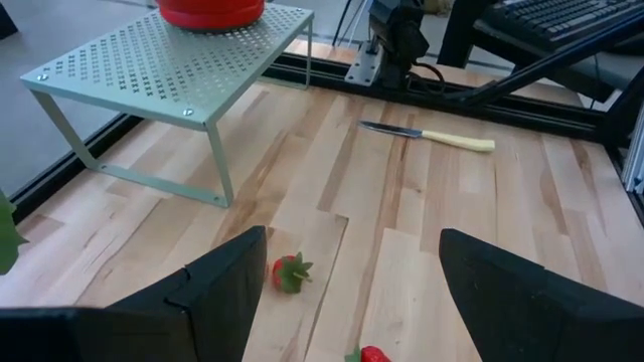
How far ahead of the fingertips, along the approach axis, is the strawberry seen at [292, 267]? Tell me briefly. 0.174 metres or so.
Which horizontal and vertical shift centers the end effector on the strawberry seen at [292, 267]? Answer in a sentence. Shift 0.043 metres left and 0.130 metres down.
